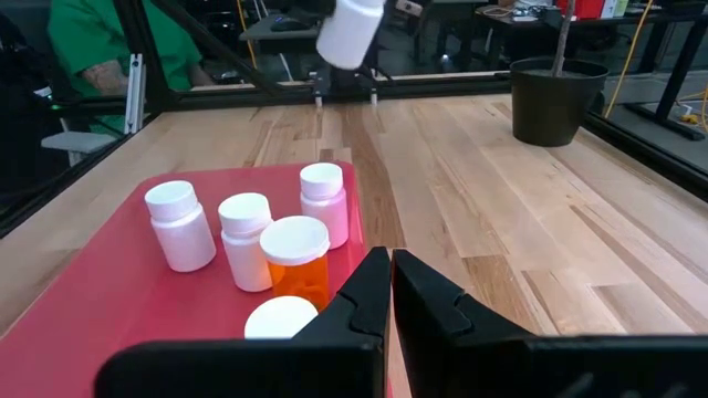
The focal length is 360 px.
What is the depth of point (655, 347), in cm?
3.5
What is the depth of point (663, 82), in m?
3.348
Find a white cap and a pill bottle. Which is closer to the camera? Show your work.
White cap: pixel (295, 237), depth ≈ 23.7 cm
Pill bottle: pixel (178, 217), depth ≈ 28.3 cm
Comparison: 23.7 < 28.3
Closer: white cap
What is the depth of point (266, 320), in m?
0.175
